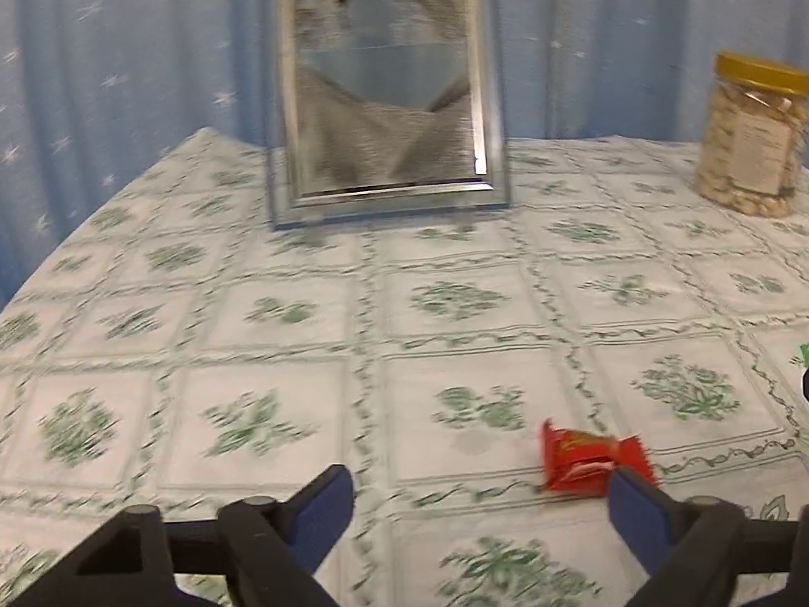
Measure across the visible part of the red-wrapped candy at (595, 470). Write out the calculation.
True size ≈ 2.4 cm
Endpoints: (591, 495), (602, 435)
Size in pixels = √((602 - 591)² + (495 - 435)²) = 61 px
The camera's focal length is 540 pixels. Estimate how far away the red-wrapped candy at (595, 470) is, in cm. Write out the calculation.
Distance = focal length × true size / size in pixels = 540 × 2.4 / 61 = 21.2 cm
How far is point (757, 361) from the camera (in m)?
0.264
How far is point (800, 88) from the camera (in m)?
0.375
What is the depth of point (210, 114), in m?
0.551
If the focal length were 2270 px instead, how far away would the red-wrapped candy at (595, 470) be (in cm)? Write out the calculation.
Distance = focal length × true size / size in pixels = 2270 × 2.4 / 61 = 89.3 cm
